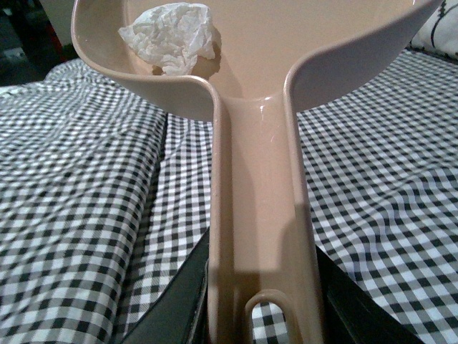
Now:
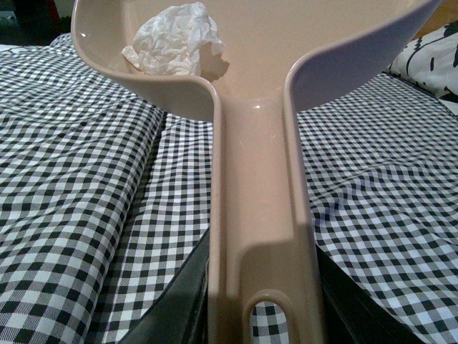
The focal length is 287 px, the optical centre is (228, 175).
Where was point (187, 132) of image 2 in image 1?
[189, 159]
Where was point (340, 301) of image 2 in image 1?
on the gripper
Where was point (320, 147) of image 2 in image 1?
[343, 155]
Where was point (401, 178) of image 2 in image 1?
[453, 185]
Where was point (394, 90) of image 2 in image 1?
[420, 67]
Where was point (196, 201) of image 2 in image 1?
hidden
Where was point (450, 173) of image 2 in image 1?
out of view
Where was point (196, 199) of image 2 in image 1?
hidden
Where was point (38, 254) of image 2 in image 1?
out of view
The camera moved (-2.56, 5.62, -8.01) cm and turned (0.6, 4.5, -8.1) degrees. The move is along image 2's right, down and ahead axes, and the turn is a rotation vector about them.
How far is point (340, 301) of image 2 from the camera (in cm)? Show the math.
In image 1: it moves with the camera, so can't triangulate
Depth by eye ≈ 7.2 cm
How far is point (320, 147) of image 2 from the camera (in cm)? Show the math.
In image 1: (343, 155)
Lens distortion: small
Without the rotation = (343, 155) rotated by (-0.6, -4.5, 8.1) degrees = (319, 173)
Parallax in y = 173 - 147 = 26 px
Pixels from centre = 173 - 175 = -2 px
Depth = (focal length * move down - pixels from centre * move ahead) / parallax = (287 * 5.62 - (-2) * (-8.01)) / 26 = (1612.94 - 16.02) / 26 = 1596.92 / 26 = 61.4 cm
